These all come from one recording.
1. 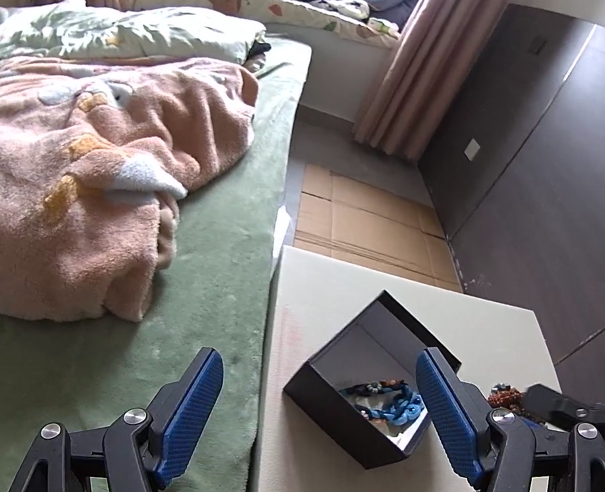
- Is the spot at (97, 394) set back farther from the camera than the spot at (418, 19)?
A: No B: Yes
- A
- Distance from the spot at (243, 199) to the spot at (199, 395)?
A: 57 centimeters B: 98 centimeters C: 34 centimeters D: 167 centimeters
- C
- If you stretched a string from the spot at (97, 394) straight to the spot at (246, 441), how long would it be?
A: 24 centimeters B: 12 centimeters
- B
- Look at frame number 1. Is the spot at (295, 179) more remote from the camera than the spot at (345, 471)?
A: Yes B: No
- A
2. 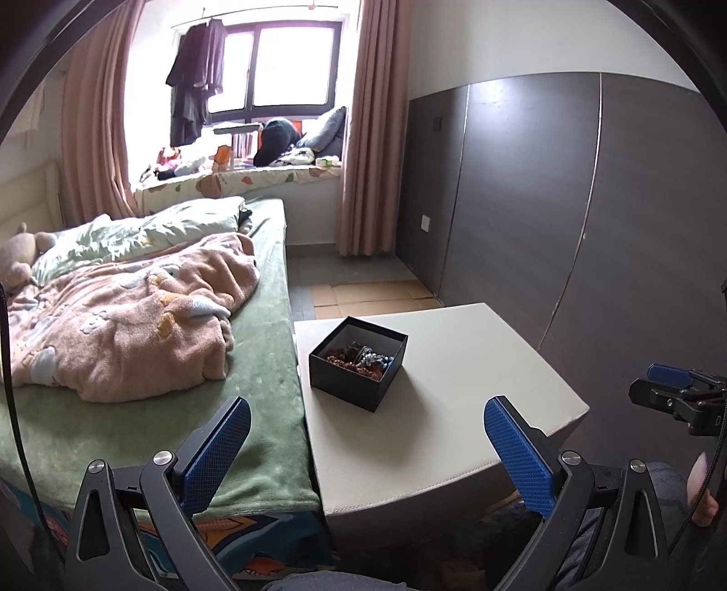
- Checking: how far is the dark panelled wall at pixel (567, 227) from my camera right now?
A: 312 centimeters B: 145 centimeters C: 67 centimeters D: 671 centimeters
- C
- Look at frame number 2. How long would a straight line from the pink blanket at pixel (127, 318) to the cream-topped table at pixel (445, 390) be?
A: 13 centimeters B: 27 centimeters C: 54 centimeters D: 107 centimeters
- C
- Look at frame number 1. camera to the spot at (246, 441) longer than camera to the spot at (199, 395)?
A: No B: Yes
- B
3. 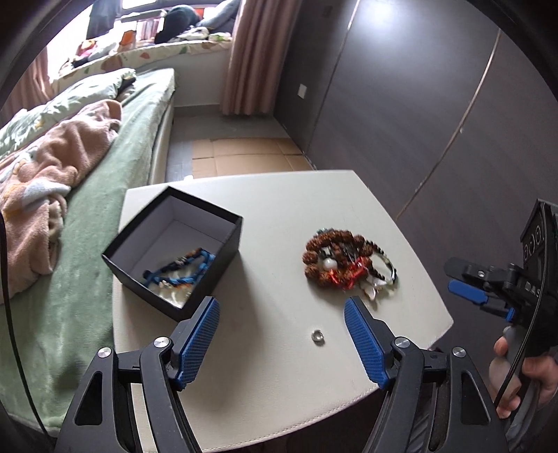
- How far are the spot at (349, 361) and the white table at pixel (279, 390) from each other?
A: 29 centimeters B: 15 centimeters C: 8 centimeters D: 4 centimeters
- C
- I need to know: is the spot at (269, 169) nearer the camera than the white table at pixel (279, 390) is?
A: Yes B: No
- B
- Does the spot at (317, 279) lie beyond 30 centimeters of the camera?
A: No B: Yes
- A
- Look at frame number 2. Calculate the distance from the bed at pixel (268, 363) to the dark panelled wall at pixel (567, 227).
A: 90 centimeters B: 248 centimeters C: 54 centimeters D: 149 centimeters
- A
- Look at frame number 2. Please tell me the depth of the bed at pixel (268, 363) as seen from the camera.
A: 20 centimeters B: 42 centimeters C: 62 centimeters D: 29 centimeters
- B
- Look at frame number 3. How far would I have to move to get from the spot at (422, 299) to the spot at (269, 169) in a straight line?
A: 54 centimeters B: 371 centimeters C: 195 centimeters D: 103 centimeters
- D
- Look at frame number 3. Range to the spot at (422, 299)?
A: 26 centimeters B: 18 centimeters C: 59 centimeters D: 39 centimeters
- A
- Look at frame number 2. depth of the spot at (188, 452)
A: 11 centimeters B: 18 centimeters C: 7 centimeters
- C
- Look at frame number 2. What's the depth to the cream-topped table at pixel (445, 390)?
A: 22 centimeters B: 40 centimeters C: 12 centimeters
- B
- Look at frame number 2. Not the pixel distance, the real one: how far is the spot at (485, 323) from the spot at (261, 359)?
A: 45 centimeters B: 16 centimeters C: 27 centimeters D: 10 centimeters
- A
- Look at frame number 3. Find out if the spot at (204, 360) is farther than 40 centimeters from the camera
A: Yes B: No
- B
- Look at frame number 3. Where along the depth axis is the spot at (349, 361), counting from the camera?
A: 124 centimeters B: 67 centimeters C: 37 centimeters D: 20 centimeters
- D
